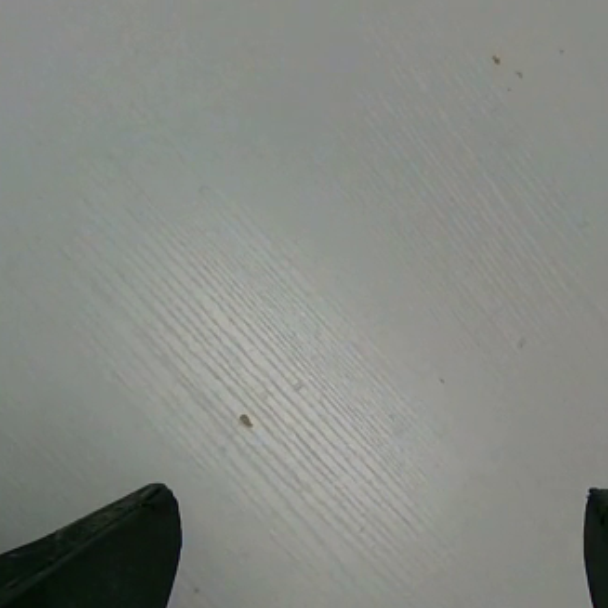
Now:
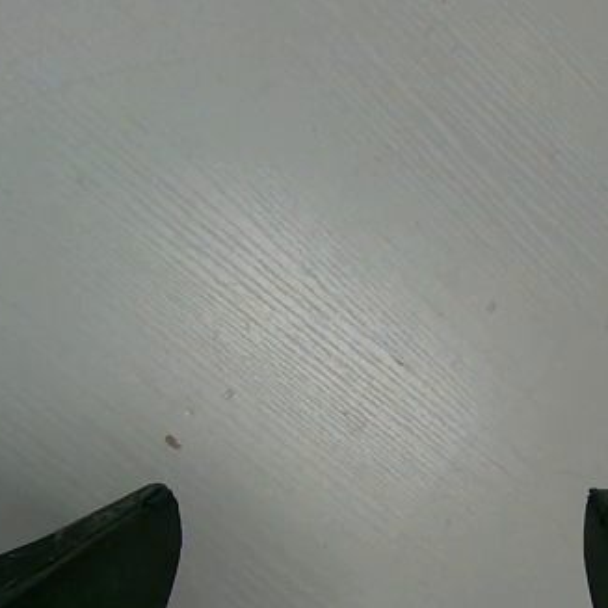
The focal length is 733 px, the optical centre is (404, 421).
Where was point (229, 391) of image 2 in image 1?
[298, 384]
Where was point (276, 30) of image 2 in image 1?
[373, 93]
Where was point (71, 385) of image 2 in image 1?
[168, 360]
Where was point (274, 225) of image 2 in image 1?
[352, 250]
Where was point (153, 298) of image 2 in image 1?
[246, 296]
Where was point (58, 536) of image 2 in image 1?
on the gripper
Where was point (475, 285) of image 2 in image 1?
[509, 324]
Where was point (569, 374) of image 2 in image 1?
[579, 410]
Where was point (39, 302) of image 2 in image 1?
[153, 285]
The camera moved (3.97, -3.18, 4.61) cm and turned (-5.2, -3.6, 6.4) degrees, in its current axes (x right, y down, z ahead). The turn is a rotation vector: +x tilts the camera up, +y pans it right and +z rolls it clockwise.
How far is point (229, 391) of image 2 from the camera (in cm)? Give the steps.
In image 1: (298, 384)
Lens distortion: small
With the camera's turn undone = (298, 384) rotated by (5.2, 3.6, -6.4) degrees = (337, 327)
Shift in x = 337 − 229 = 108 px
Pixels from centre = 337 − 404 = -67 px
Depth = (focal length × move right − pixels from centre × move ahead) / shift = (733 × 3.97 − (-67) × 4.61) / 108 = (2910.01 − (-308.87)) / 108 = 3218.88 / 108 = 29.8 cm
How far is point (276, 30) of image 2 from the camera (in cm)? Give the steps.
In image 1: (373, 93)
Lens distortion: small
With the camera's turn undone = (373, 93) rotated by (5.2, 3.6, -6.4) degrees = (377, 14)
Shift in x = 377 − 276 = 101 px
Pixels from centre = 377 − 404 = -27 px
Depth = (focal length × move right − pixels from centre × move ahead) / shift = (733 × 3.97 − (-27) × 4.61) / 101 = (2910.01 − (-124.47)) / 101 = 3034.48 / 101 = 30.0 cm
